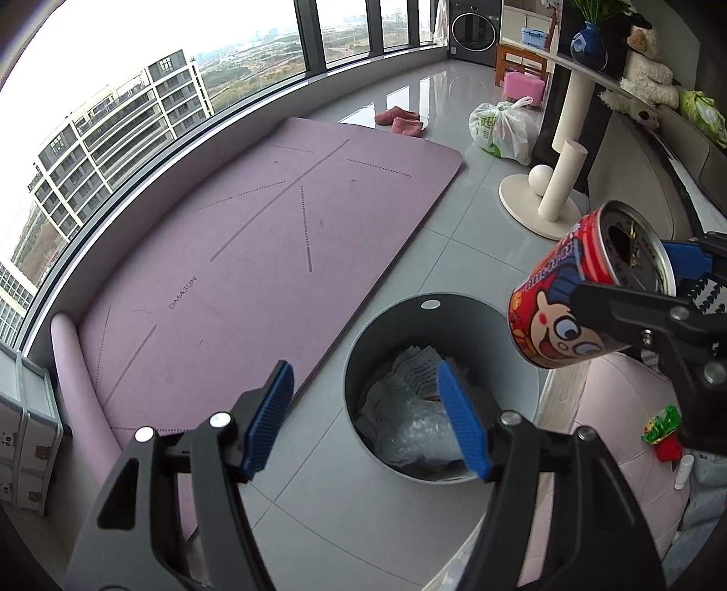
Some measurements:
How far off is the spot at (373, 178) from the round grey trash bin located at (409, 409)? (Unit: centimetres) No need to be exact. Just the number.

77

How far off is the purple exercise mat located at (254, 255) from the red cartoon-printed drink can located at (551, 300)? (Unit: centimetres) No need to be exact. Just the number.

78

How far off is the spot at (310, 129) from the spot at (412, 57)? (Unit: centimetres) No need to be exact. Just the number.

170

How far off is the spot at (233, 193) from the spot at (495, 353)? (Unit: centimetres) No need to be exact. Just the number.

103

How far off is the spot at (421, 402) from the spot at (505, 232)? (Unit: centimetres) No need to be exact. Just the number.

60

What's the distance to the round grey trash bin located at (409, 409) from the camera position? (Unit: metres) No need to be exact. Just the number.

0.39

